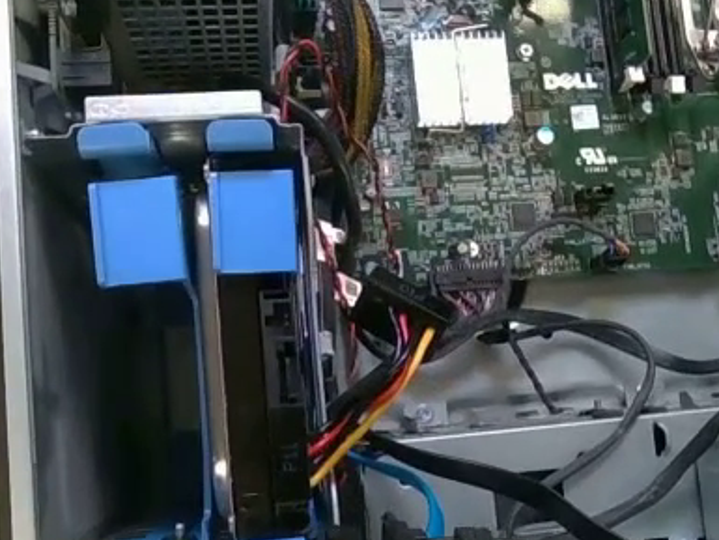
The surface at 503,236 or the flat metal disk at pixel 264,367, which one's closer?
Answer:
It looks like the flat metal disk at pixel 264,367 is nearer.
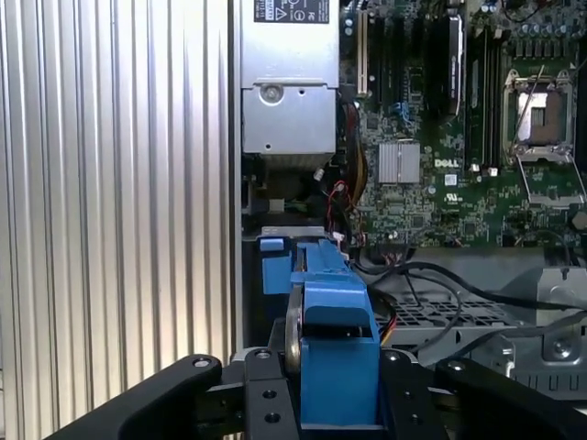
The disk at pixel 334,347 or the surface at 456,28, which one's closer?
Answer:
It looks like the disk at pixel 334,347 is nearer.
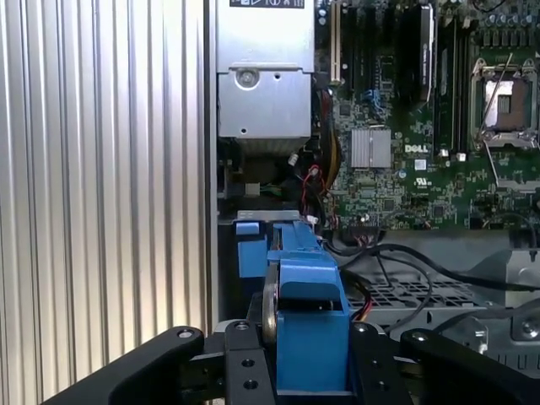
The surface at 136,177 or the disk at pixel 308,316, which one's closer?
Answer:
It looks like the disk at pixel 308,316 is nearer.
